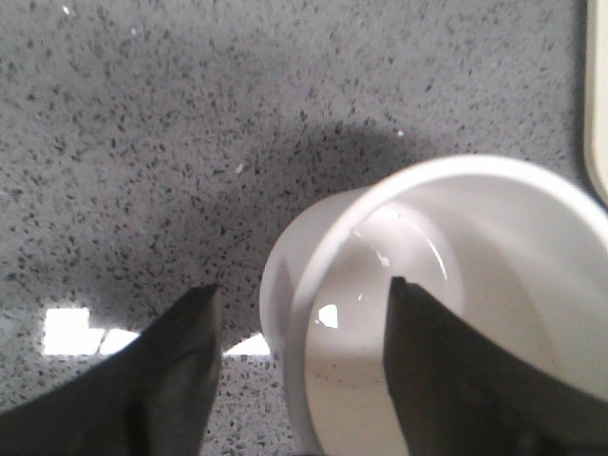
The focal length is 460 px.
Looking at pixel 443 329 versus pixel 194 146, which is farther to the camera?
pixel 194 146

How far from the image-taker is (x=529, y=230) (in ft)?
0.431

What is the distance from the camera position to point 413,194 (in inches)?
6.71

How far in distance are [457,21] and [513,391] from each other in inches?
6.75

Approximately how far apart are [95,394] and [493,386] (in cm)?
6.0

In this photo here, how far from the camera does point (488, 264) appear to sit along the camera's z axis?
0.163 metres

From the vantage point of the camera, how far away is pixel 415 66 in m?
0.195

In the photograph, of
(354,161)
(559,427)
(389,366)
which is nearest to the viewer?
(559,427)

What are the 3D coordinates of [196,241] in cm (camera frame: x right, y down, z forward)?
(-4.0, 1.3, 17.3)

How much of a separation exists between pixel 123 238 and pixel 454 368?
127mm

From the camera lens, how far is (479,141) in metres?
0.200

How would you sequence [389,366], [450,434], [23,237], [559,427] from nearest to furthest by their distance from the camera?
[559,427] → [450,434] → [389,366] → [23,237]

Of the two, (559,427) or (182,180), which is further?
(182,180)

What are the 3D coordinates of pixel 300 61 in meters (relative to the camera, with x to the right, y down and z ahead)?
(-0.002, -0.058, 0.185)

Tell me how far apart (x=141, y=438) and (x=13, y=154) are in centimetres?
12.8

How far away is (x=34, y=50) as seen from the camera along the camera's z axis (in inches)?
6.44

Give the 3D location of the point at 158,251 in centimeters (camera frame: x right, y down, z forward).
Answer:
(-5.3, 1.6, 17.0)

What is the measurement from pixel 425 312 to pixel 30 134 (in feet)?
0.473

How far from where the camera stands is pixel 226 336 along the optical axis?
17.5 cm

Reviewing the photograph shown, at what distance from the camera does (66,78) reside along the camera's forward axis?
166mm

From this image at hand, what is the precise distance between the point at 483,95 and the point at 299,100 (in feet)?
0.264

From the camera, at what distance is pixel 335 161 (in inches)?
7.33

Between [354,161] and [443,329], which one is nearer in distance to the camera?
[443,329]
